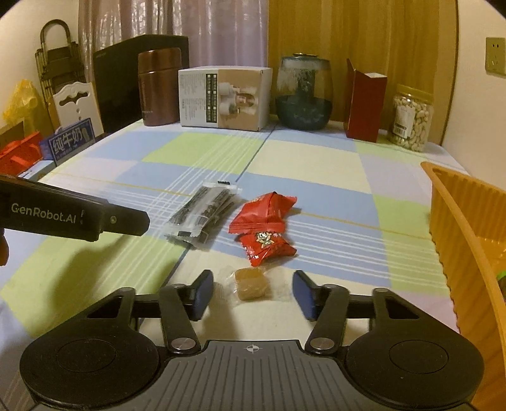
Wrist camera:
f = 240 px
Operator: Suppose the picture is shown in a mirror. Does the brown canister near [158, 66] then appear on the left? Format: JSON
Robot: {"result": "no"}
Operator: Would a rightward swipe starting at the brown canister near [158, 66], as seen by the camera, head toward the brown candy near [252, 284]? Format: JSON
Robot: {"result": "yes"}
Operator: If an ultrasonic sensor beside the lens pinged both, which echo would return first: the red-orange snack near [261, 246] or the brown canister near [158, 66]? Format: JSON
Robot: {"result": "the red-orange snack"}
Operator: Suppose the brown canister near [158, 66] and the red-orange snack near [261, 246] were aligned directly in front of the lens, one behind the other. Which would hide the other, the brown canister near [158, 66] or the red-orange snack near [261, 246]? Format: JSON
Robot: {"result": "the red-orange snack"}
Operator: Trimming the image upward from its lower edge, which of the brown canister near [158, 66] or the red-orange snack near [261, 246] is the first to be trimmed off? Format: JSON
Robot: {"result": "the red-orange snack"}
